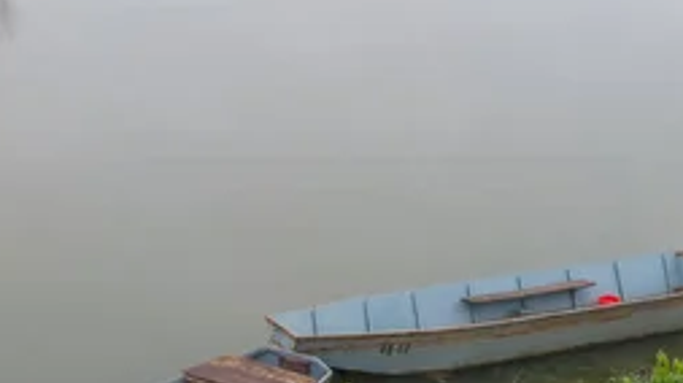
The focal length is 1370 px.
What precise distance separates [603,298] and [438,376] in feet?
7.71

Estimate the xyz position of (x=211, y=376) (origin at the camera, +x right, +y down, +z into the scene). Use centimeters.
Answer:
(-122, 174, 1309)

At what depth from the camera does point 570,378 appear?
48.4 ft

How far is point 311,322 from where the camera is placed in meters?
14.6

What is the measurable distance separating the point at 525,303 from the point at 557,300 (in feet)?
1.29

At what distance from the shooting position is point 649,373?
47.6 ft

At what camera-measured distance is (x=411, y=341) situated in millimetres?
14137

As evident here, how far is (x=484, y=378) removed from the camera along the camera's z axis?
14675 millimetres

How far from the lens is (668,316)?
1526cm

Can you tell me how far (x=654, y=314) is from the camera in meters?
15.1

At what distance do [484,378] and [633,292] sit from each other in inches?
98.0

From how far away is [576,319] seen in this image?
1473cm

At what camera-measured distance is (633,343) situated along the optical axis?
15.4 meters

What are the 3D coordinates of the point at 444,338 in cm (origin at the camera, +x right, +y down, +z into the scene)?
(106, 151, 1424)

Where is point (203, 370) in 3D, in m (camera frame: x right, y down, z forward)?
(-1.31, 1.71, 13.22)
